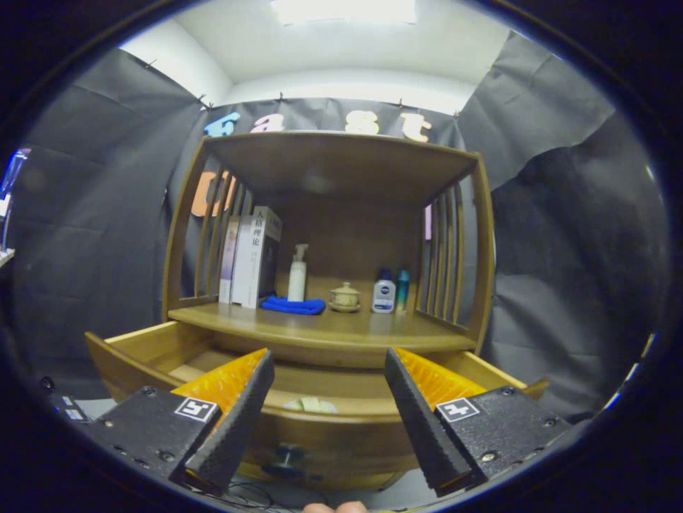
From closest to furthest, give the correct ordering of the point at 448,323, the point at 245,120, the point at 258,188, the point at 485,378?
1. the point at 485,378
2. the point at 448,323
3. the point at 258,188
4. the point at 245,120

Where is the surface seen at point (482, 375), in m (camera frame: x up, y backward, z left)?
(-0.192, -0.236, -0.203)

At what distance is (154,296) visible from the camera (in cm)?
93.9

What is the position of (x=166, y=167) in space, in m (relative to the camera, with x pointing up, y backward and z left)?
(0.596, -0.915, 0.990)

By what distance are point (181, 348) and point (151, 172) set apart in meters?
1.134

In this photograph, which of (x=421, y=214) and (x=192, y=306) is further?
(x=421, y=214)

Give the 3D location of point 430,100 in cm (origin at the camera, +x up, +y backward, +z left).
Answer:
(111.9, -100.4, -56.7)

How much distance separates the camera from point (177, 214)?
0.320 m

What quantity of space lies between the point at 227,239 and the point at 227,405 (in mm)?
504

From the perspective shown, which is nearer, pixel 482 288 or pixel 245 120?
pixel 482 288

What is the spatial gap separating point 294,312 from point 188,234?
0.914m

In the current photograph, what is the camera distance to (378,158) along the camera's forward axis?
414 mm

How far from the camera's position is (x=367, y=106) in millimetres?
1017

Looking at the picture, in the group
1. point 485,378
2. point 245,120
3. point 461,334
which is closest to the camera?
point 485,378

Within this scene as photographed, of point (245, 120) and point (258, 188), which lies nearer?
point (258, 188)

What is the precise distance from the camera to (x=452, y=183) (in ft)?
1.475

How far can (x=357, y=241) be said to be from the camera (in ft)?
2.199

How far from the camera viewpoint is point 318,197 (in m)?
0.667

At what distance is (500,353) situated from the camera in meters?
0.643

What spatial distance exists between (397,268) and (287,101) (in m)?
1.262

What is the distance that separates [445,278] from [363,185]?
0.326 meters

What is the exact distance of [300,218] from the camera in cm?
67.4

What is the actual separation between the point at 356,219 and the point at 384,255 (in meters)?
0.148
